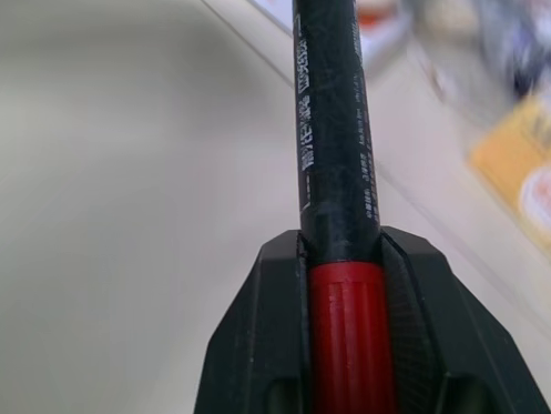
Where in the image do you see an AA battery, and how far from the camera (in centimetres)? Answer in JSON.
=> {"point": null, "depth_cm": null}
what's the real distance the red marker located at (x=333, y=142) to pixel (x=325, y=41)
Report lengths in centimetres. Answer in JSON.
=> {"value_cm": 2.9}
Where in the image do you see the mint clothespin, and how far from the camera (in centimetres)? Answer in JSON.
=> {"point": null, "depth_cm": null}
